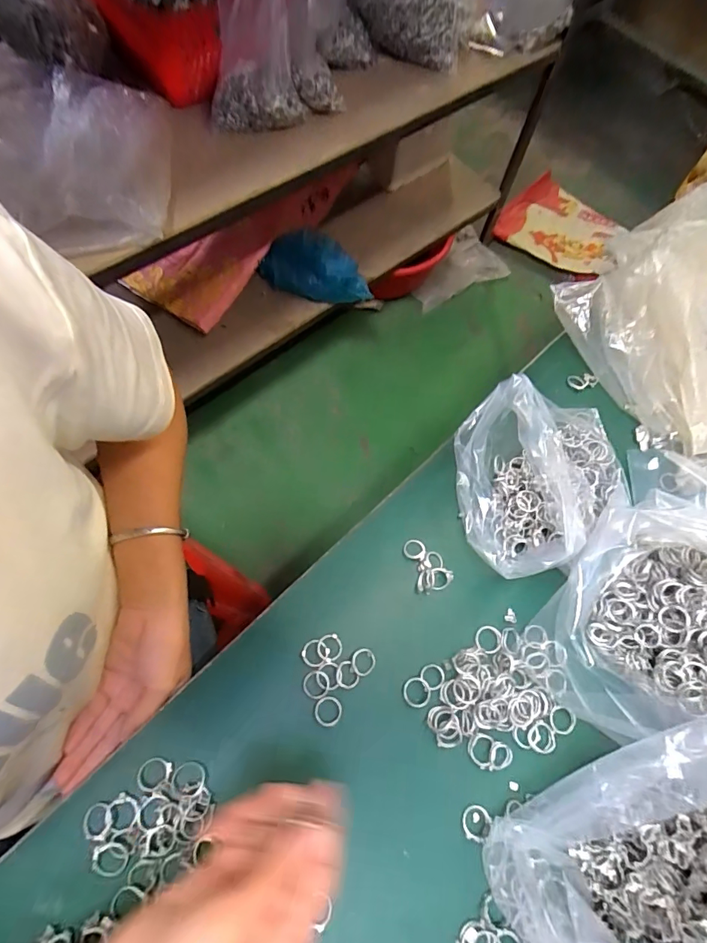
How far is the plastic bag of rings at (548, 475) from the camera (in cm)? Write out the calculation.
Opposite edges: (522, 373), (522, 578)
Actual span ≈ 18.6 cm
Span in the image = 578 − 373 = 205 px
Focal length ≈ 450 px
Distance = focal length × actual span ÷ span in the image = 450 × 18.6 ÷ 205 = 40.8 cm
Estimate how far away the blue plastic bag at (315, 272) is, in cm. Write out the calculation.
Opposite edges: (262, 259), (373, 297)
Actual span ≈ 29.9 cm
Span in the image = √((373 − 262)² + (297 − 259)²) = 117 px
Distance = focal length × actual span ÷ span in the image = 450 × 29.9 ÷ 117 = 115.0 cm
